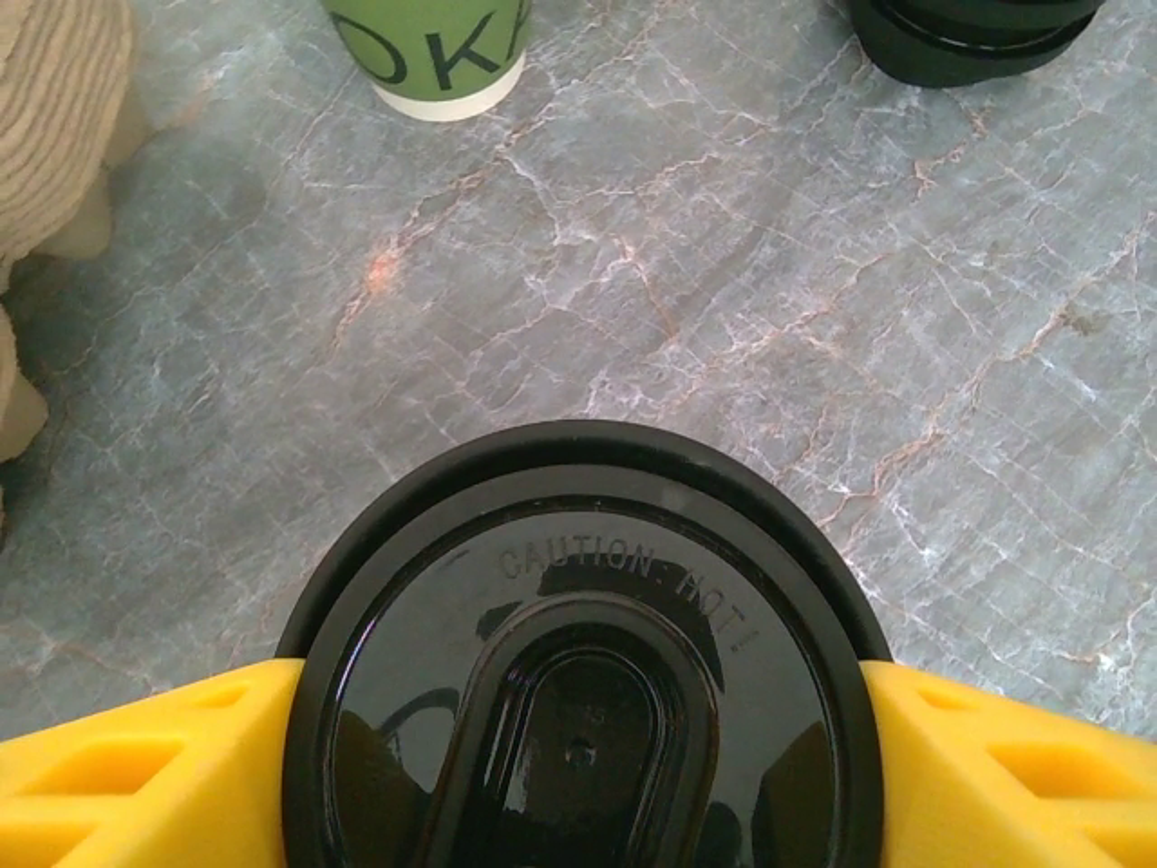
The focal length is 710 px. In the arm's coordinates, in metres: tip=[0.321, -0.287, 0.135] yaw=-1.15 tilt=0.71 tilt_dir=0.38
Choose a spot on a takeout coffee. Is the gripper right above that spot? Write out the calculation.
Takeout coffee: pixel (579, 543)
Going straight down, the gripper lands at: (578, 698)
Offset right in the image ≈ 0.001 m
Offset up in the image ≈ 0.019 m
Image right, in the arm's axes = (cos(yaw), sin(yaw)) = (cos(-1.15), sin(-1.15)) = (0.408, -0.913)
Image up, in the arm's axes = (-sin(yaw), cos(yaw)) = (0.913, 0.408)
Move = offset right · image right + offset up · image up = 0.001 · (0.408, -0.913) + 0.019 · (0.913, 0.408) = (0.018, 0.007) m
Goal = tip + move = (0.321, -0.287) + (0.018, 0.007) = (0.339, -0.280) m
Length of the move = √(0.018² + 0.007²) = 0.019 m
Lined up (within 0.02 m)? 0.019 < 0.02, so yes
